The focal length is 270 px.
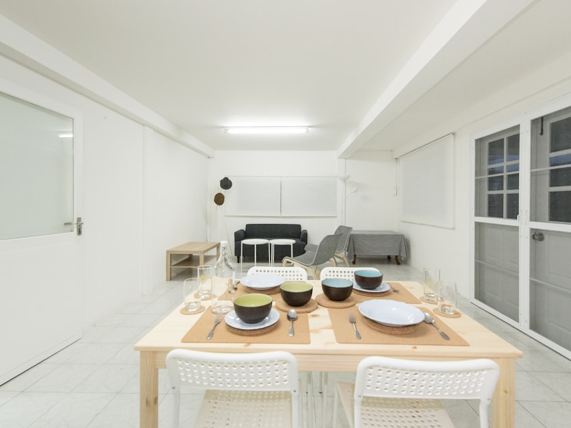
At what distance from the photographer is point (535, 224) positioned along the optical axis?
2.33 m

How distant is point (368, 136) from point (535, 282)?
2751 mm

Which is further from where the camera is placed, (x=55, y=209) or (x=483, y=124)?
(x=483, y=124)

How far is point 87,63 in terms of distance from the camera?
97.7 inches

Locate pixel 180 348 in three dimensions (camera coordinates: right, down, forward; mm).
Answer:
(-345, 450, 926)

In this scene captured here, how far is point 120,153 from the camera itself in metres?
3.26

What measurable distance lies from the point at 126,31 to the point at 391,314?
251 centimetres

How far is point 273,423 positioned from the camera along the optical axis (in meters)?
1.01

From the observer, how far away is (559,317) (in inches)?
85.2

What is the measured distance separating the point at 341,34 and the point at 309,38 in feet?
0.77

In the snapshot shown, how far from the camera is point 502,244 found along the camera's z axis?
2783 millimetres

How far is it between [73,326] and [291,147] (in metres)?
4.64

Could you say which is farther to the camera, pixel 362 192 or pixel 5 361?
pixel 362 192

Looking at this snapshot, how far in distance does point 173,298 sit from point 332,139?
12.2ft

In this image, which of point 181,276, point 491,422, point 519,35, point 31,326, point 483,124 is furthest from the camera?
point 181,276

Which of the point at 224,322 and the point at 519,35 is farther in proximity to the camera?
the point at 519,35

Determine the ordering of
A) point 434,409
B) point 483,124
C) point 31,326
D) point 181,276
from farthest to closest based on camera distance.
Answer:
point 181,276, point 483,124, point 31,326, point 434,409

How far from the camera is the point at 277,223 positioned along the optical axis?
6.26 meters

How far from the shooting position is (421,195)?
183 inches

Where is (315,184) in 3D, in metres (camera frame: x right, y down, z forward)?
(0.73, -0.69, 6.19)

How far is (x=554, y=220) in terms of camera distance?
2.19 meters

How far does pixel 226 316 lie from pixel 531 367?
7.83 feet

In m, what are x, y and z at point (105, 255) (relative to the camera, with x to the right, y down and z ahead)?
(-1.93, 0.44, 3.07)
